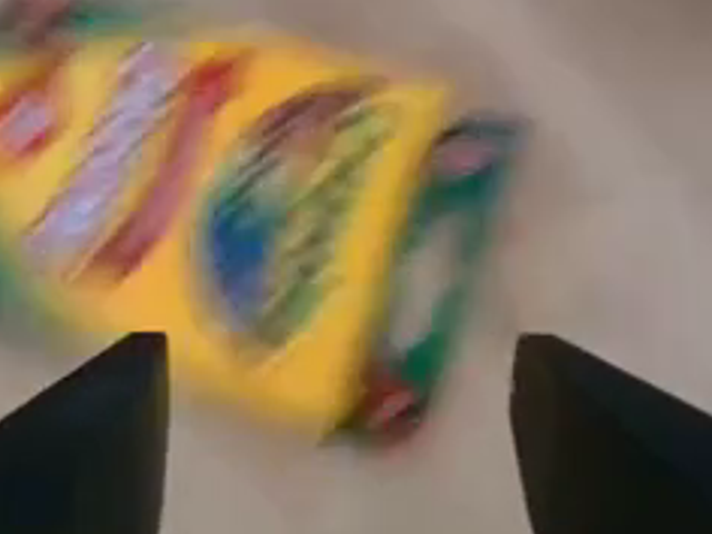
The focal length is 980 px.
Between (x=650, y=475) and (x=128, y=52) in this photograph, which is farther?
(x=128, y=52)

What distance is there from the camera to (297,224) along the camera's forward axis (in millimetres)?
184

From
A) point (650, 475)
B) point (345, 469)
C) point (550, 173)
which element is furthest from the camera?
point (550, 173)

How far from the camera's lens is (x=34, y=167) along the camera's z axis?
18.9 cm

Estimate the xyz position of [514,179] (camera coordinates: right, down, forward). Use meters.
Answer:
(0.031, -0.018, 0.199)

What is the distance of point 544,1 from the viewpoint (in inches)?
8.51

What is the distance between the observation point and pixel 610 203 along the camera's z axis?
19.7cm

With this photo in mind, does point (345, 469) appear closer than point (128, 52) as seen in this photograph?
Yes

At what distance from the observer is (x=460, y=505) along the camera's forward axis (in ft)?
0.57

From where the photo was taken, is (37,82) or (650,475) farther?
(37,82)

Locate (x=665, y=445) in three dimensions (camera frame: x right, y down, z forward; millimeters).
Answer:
(24, 14, 82)

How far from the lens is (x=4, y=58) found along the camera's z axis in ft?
0.66

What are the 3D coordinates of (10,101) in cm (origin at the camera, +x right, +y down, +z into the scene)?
(-7.2, -3.5, 19.5)

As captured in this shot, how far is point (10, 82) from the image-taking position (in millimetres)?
197

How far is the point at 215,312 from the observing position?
17.8cm

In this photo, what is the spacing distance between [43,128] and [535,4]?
0.11 meters

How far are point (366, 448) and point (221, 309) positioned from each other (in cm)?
3.6

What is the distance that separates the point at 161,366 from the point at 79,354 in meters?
0.10

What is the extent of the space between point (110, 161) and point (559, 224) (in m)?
0.09

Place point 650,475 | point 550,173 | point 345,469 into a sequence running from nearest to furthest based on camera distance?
point 650,475
point 345,469
point 550,173

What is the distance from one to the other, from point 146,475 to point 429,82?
0.14 metres

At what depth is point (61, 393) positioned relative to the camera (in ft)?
0.28
